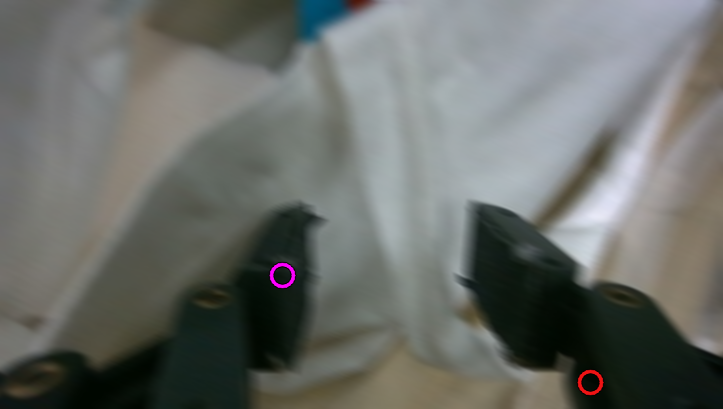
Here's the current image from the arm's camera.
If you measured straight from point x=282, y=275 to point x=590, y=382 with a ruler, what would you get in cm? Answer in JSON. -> {"estimate_cm": 6}
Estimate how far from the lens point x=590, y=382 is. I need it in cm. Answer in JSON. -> {"estimate_cm": 6}
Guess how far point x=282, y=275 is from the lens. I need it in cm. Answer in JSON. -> {"estimate_cm": 7}
